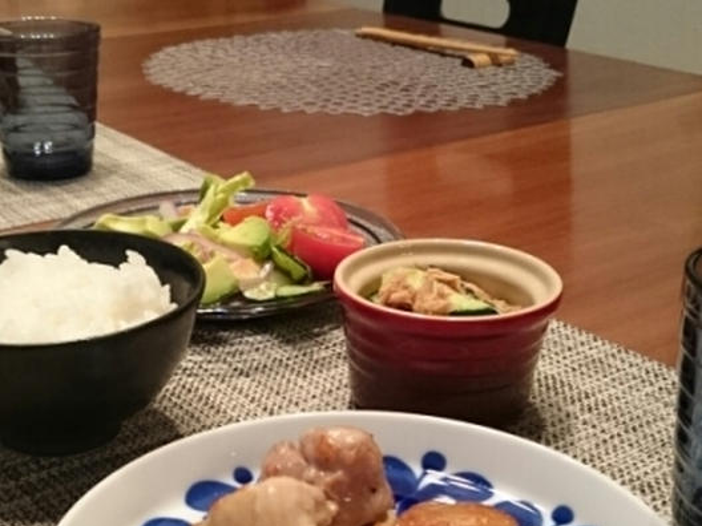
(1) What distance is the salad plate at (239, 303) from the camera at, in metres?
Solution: ~0.877 m
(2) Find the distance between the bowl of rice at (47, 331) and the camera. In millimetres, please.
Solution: ~743 mm
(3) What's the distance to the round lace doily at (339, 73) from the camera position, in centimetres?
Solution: ~143.0 cm
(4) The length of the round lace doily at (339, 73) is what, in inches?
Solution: ~12.6 in
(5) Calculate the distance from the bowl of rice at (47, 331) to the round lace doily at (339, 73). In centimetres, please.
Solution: ~74.2 cm
